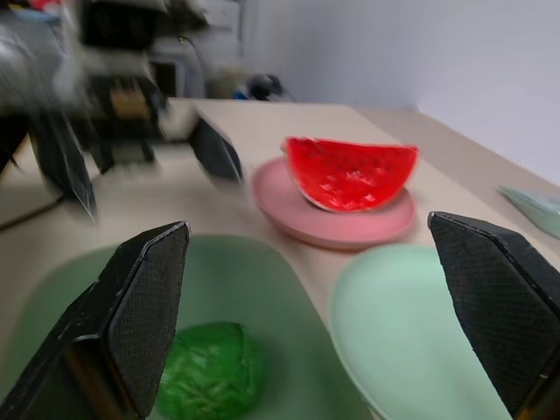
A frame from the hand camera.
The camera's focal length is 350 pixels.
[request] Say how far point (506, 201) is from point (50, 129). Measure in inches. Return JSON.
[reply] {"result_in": 20.9}
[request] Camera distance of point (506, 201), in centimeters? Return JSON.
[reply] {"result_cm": 47.5}
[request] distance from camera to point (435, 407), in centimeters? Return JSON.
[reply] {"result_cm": 20.9}
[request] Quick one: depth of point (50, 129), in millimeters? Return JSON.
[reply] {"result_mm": 183}
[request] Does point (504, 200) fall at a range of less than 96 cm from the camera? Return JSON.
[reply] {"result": true}
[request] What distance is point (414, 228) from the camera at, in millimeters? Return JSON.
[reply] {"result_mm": 383}
